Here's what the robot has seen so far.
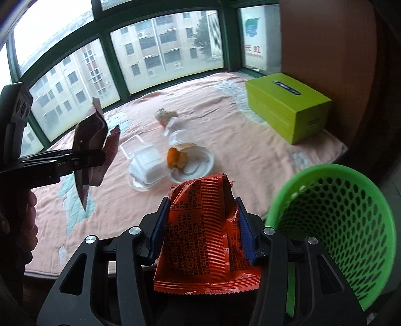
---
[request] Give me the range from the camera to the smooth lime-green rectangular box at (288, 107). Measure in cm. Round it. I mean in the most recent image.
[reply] 26
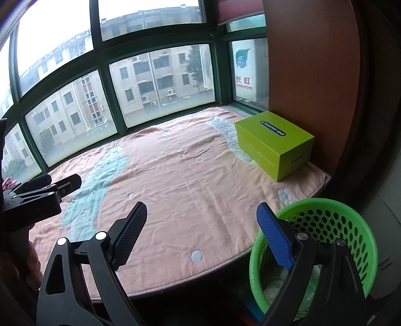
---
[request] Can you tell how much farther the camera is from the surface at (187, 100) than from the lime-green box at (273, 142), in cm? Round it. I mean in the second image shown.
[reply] 51
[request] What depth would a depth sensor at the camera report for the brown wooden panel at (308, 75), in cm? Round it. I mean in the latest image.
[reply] 29
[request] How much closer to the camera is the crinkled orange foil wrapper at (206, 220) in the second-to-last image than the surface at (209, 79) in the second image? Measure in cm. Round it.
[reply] 73
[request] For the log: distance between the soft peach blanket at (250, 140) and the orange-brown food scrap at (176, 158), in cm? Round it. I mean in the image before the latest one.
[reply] 17
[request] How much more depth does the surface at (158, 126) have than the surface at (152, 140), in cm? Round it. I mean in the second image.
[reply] 12
